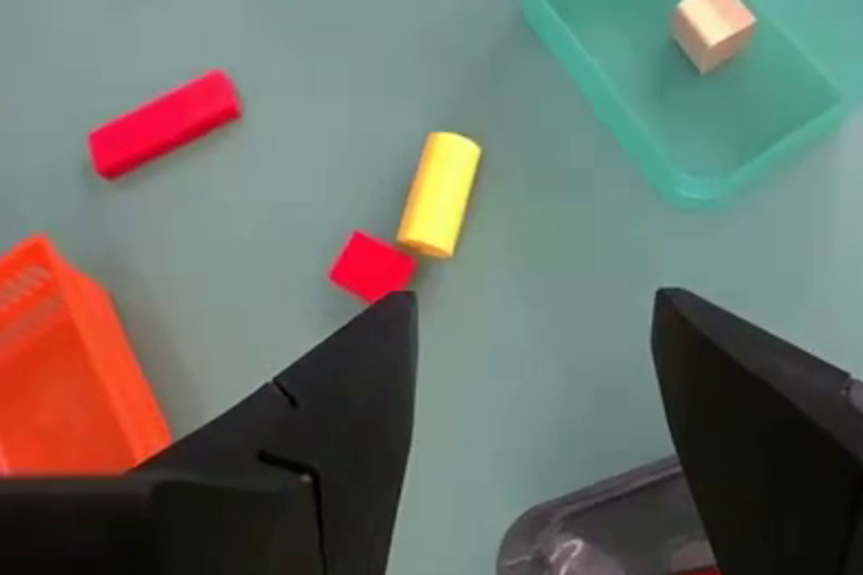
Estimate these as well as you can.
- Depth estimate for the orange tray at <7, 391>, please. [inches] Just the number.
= 16
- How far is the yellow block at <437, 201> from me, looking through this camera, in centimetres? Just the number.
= 37
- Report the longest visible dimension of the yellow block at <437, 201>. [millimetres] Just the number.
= 64
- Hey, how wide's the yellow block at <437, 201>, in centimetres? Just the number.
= 3
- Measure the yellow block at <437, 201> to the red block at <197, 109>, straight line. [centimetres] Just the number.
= 17
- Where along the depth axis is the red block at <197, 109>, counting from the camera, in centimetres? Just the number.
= 43
